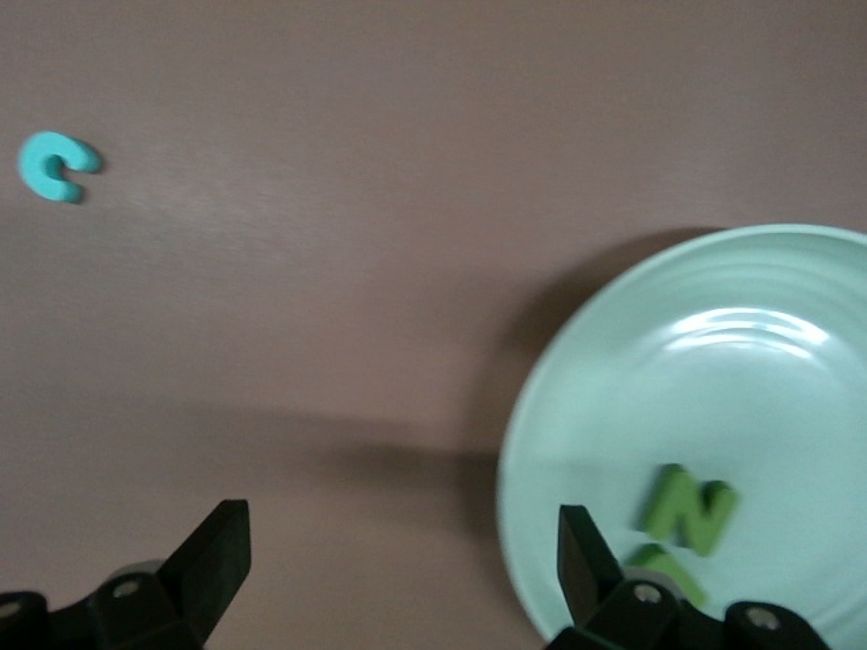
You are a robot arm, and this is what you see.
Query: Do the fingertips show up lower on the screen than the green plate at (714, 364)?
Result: Yes
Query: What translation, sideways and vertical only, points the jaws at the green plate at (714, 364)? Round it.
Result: Right: 12 centimeters / up: 4 centimeters
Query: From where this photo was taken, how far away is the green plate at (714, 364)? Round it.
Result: Around 21 centimeters
